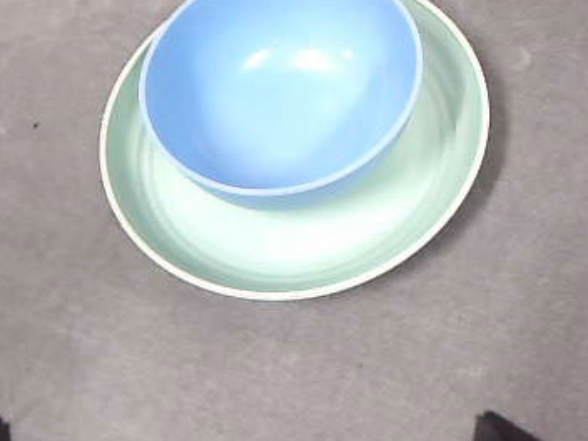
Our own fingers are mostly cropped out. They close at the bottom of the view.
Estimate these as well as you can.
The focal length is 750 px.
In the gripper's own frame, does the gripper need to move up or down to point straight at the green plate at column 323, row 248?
For pointing at the green plate at column 323, row 248, the required vertical shift in the gripper's frame is down.
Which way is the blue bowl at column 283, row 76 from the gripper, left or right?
Relative to the end effector, the blue bowl at column 283, row 76 falls on the right.
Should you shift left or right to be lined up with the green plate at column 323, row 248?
Relative to the gripper, the green plate at column 323, row 248 is on the right.
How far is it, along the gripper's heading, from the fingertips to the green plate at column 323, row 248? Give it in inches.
Only counting the approach direction, the green plate at column 323, row 248 is forward of the fingertip plane by 9.9 in.
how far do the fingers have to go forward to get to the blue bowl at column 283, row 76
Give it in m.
Counting only the direction the gripper points, the blue bowl at column 283, row 76 is ahead of the jaw tips by 0.333 m.
